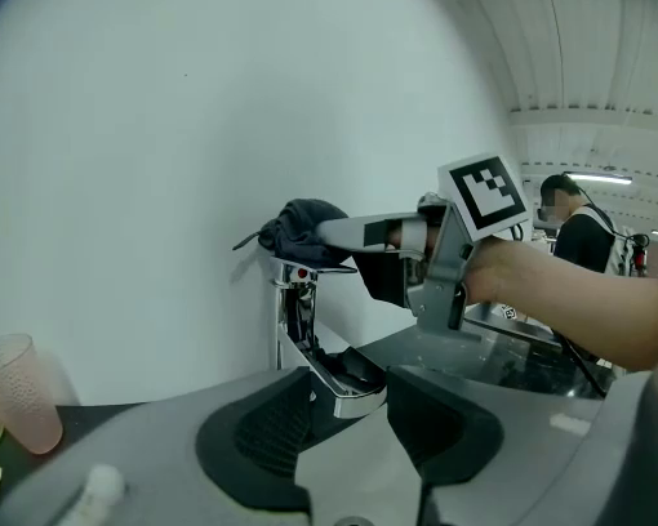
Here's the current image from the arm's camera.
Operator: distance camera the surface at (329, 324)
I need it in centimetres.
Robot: It's roughly 30.7 cm from the lens.
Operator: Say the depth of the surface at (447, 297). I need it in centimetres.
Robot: I'd estimate 13.8 cm.
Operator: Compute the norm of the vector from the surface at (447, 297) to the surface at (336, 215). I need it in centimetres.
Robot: ~13.2 cm
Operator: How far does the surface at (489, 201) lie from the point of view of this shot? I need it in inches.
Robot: The depth is 4.6 in.
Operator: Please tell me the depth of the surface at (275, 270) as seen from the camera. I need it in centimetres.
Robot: 18.2 cm from the camera.
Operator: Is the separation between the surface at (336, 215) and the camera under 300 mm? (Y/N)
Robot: Y
